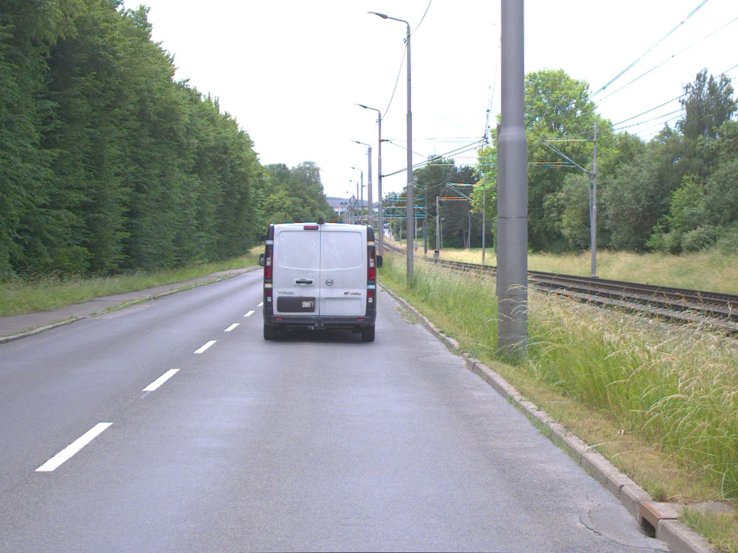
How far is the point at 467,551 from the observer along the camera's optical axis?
828 centimetres

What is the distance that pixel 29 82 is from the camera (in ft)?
145

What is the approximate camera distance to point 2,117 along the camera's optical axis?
40688mm

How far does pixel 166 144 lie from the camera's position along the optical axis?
73011 mm

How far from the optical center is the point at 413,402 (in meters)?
16.1

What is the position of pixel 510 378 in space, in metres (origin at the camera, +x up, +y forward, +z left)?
(-1.18, 18.41, -1.65)

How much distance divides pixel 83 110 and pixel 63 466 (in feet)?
137

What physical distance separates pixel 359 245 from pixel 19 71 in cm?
2023

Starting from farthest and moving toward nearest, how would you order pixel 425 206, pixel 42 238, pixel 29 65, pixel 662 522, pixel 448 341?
1. pixel 425 206
2. pixel 42 238
3. pixel 29 65
4. pixel 448 341
5. pixel 662 522

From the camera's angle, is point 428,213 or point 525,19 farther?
point 428,213

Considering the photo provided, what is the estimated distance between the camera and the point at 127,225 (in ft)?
202

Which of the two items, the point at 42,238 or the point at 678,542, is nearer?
the point at 678,542

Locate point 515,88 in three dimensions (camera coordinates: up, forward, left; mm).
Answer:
(2568, 21707, -2009)

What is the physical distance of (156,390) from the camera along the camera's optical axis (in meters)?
17.0

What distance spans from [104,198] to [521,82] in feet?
120

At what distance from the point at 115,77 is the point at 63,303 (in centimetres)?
1886

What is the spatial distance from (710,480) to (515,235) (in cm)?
1209

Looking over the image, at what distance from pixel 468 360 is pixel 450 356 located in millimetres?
781

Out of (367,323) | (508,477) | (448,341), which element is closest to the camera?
(508,477)

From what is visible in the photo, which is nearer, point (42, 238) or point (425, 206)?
point (42, 238)

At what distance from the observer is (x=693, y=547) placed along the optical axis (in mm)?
7922

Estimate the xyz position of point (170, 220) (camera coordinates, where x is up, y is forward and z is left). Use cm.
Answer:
(269, 7701, 965)

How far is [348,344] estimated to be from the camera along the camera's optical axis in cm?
2567
